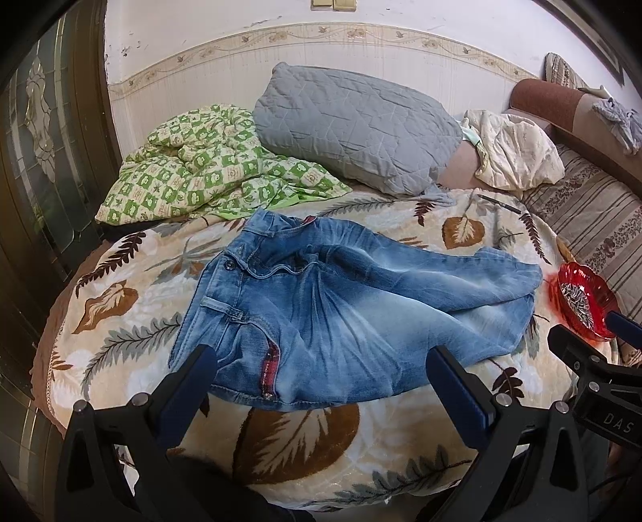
Quick one: point (376, 467) or point (471, 138), which is farther out from the camera?

point (471, 138)

i need the depth for point (360, 349)
Measure in inches. Number only.

11

Estimate depth: point (466, 146). Measure in inches. Number only.

24

